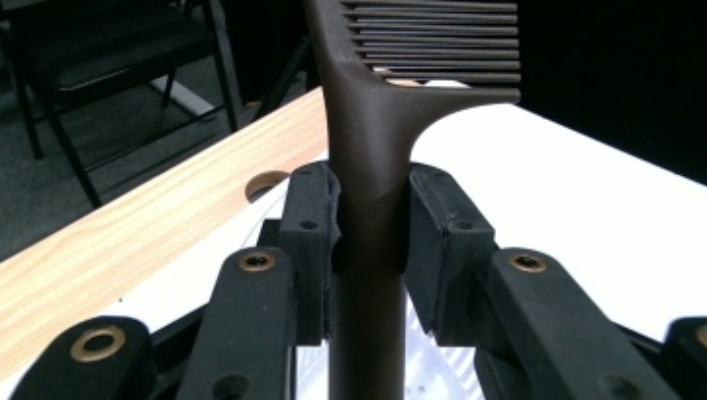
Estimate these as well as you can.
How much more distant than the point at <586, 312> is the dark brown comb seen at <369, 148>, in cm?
about 3.6 cm

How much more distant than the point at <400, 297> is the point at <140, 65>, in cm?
about 82.2 cm

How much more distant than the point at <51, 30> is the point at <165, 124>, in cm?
about 48.1 cm

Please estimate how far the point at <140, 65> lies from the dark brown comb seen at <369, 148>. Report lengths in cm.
about 100.2 cm

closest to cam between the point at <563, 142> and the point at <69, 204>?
the point at <563, 142>

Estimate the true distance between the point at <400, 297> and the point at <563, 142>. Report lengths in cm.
about 37.4 cm

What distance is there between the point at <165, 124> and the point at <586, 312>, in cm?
about 153.8 cm

